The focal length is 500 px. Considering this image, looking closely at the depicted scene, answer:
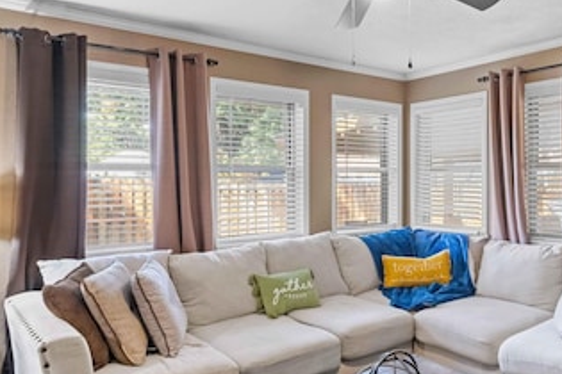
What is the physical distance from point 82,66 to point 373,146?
8.63ft

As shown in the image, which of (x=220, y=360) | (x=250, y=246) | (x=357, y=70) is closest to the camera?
(x=220, y=360)

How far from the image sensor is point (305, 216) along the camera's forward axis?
14.2ft

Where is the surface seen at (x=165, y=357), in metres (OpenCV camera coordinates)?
(-0.55, 0.85, 2.61)

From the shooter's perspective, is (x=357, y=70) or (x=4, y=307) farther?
(x=357, y=70)

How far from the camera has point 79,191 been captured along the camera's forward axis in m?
3.27

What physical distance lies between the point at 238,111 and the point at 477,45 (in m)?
1.98

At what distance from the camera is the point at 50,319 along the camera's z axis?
2.47 meters

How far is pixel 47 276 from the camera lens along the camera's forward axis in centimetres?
300

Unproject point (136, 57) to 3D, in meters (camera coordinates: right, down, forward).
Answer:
(-0.95, -0.88, 3.60)

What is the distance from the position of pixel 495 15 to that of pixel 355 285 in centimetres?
218

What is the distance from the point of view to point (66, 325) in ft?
7.94

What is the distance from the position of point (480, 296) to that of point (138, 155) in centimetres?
266

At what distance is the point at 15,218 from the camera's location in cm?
318

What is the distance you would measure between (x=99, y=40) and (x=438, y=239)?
289 centimetres

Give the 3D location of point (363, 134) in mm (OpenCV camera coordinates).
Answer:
(812, -506, 4751)

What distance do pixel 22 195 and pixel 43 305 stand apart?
30.3 inches

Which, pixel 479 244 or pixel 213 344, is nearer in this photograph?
pixel 213 344

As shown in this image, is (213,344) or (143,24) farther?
(143,24)

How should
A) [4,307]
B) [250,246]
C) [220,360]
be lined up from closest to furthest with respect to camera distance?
[220,360]
[4,307]
[250,246]

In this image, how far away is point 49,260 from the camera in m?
3.17

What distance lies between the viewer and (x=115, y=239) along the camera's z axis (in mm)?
3554

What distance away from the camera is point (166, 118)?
354 cm
